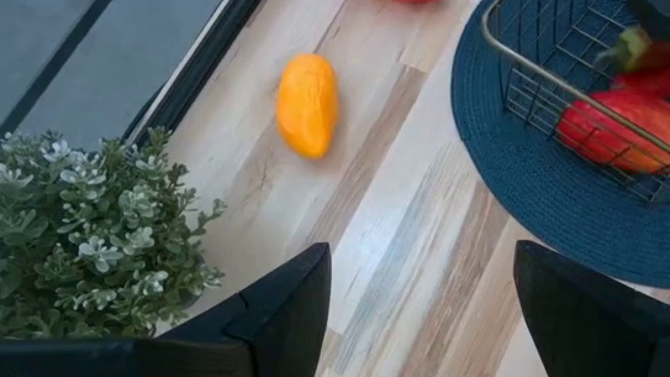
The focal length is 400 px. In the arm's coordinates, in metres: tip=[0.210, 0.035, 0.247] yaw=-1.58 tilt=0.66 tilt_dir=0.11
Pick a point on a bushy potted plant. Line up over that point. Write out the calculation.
Bushy potted plant: pixel (98, 268)
Going straight down, the gripper lands at: (426, 301)
Gap right in the picture ≈ -0.177 m
Gap up in the picture ≈ 0.010 m
Picture right, in the arm's axes = (cos(yaw), sin(yaw)) = (cos(-1.58), sin(-1.58)) = (-0.009, -1.000)
Picture up, in the arm's axes = (-sin(yaw), cos(yaw)) = (1.000, -0.009)
Move = gap right * picture right + gap up * picture up = -0.177 * (-0.009, -1.000) + 0.010 * (1.000, -0.009) = (0.012, 0.177) m
Goal = tip + move = (0.210, 0.035) + (0.012, 0.177) = (0.222, 0.212) m
Length of the move = sqrt(0.012^2 + 0.177^2) = 0.177 m
Lined up already (within 0.02 m)? 0.177 >= 0.02, so no
